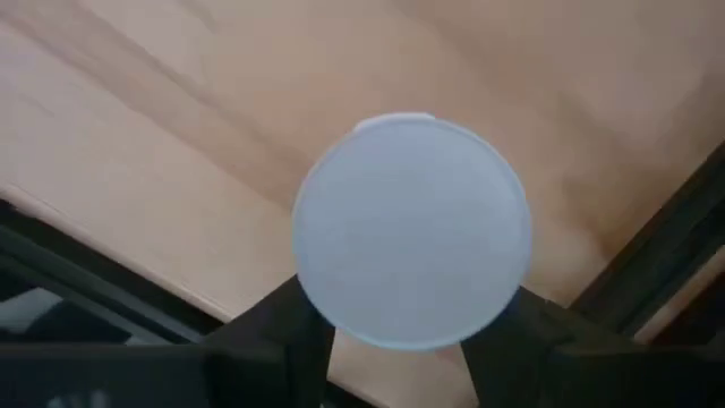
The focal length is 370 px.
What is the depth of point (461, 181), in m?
0.063
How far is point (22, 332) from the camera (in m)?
0.191
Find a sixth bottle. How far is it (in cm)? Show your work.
Location: (410, 230)
Endpoints: (327, 319), (495, 151)
Size in the image = sqrt((495 - 327)^2 + (319 - 151)^2) = 238 px
Physical size: about 4.1 cm
Depth = focal length * physical size / size in the image = 370 * 4.1 / 238 = 6.4 cm
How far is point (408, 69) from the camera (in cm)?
15.9
